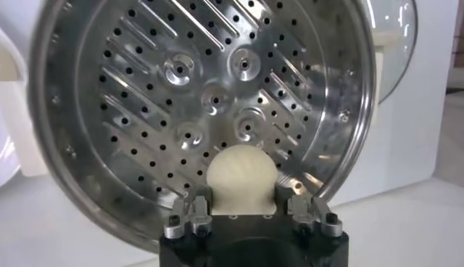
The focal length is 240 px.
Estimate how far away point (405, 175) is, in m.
0.588
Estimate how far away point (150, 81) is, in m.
0.253
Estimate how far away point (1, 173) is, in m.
0.352
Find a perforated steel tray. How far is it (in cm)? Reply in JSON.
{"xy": [170, 80], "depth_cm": 25.6}
